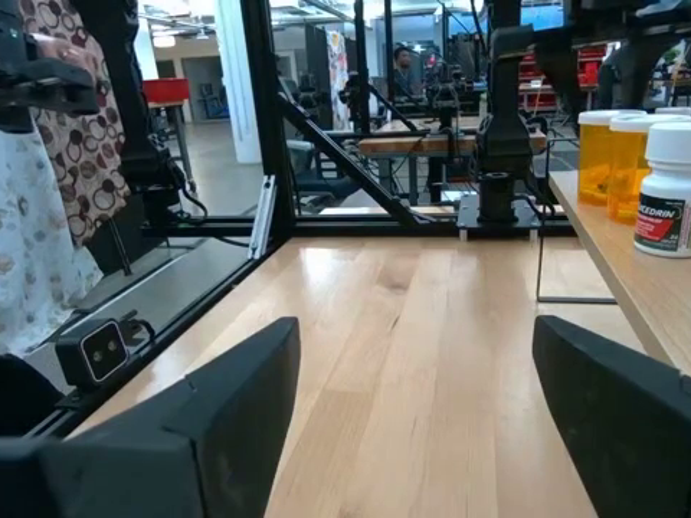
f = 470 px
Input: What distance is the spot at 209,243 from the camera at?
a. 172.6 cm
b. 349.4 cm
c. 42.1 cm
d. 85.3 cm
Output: d. 85.3 cm
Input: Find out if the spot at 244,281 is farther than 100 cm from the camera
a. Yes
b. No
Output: b. No
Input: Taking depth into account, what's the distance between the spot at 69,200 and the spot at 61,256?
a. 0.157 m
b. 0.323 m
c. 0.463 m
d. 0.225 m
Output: b. 0.323 m
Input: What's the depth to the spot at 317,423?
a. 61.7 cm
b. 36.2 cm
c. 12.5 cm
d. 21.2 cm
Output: b. 36.2 cm
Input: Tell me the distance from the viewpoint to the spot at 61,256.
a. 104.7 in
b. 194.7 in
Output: a. 104.7 in
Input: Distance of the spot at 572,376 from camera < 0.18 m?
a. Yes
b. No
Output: a. Yes
